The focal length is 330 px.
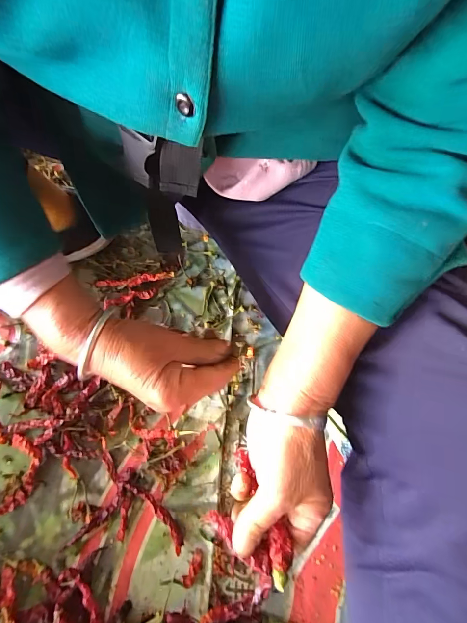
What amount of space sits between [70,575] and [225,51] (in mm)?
453

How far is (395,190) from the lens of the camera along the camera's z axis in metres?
0.22

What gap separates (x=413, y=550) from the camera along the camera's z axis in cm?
22.5

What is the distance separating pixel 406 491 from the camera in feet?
0.75

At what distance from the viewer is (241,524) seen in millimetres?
244

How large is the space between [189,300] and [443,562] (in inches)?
15.03

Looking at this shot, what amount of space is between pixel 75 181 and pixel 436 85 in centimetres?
30.1

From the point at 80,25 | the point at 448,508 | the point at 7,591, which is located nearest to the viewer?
the point at 80,25

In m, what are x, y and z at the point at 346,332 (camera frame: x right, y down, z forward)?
(0.080, 0.015, 0.238)

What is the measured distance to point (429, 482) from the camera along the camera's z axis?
21.8 centimetres

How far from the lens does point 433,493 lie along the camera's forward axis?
217 mm

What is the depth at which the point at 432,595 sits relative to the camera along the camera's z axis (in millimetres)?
218

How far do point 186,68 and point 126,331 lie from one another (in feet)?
0.56

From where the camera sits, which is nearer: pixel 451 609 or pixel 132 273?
pixel 451 609

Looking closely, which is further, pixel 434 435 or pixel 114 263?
pixel 114 263

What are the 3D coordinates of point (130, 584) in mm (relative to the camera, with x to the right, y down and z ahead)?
(-107, 284, 348)

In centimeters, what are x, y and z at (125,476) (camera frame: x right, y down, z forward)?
(-12.2, 18.7, 38.0)

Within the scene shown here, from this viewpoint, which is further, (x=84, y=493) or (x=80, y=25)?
(x=84, y=493)

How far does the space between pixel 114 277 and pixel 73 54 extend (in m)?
0.36

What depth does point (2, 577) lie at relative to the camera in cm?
33.8

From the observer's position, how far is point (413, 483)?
22.5cm

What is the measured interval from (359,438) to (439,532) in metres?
0.07

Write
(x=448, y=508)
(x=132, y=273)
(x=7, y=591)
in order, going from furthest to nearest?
(x=132, y=273), (x=7, y=591), (x=448, y=508)
